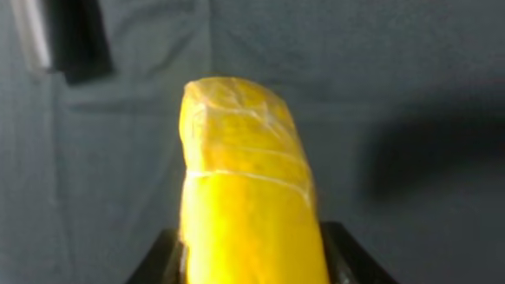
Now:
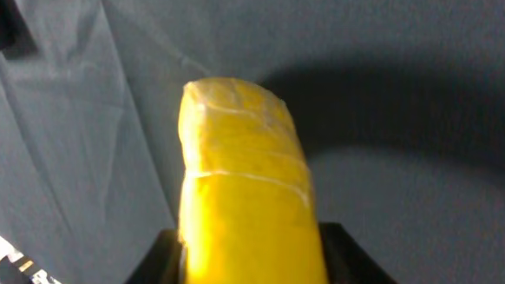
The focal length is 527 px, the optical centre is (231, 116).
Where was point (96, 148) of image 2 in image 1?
[148, 164]
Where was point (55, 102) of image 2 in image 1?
[113, 121]
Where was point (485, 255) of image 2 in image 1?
out of view
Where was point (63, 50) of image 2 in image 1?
[145, 68]
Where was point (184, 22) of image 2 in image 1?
[289, 35]
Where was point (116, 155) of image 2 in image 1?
[171, 169]
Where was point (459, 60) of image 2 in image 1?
out of view
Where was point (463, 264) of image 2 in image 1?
out of view
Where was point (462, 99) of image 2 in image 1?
out of view
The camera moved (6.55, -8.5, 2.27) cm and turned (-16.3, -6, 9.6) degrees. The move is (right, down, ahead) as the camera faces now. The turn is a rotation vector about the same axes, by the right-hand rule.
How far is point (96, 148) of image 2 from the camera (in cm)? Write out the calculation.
Same point in image 1: (148, 164)
Lens distortion: small
With the camera's turn undone = (148, 164) rotated by (16.3, 6, -9.6) degrees = (200, 22)
Shift in y = 22 − 148 = -126 px
Pixels from centre = 22 − 116 = -94 px
Depth = (focal length × move down − pixels from centre × move ahead) / shift = (527 × (-8.5) − (-94) × 2.27) / (-126) = (-4479.5 − (-213.38)) / (-126) = -4266.12 / (-126) = 33.9 cm
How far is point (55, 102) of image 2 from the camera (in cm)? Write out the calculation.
Same point in image 1: (113, 121)
Lens distortion: small
With the camera's turn undone = (113, 121) rotated by (16.3, 6, -9.6) degrees = (157, -15)
Shift in y = -15 − 102 = -117 px
Pixels from centre = -15 − 116 = -131 px
Depth = (focal length × move down − pixels from centre × move ahead) / shift = (527 × (-8.5) − (-131) × 2.27) / (-117) = (-4479.5 − (-297.37)) / (-117) = -4182.13 / (-117) = 35.7 cm
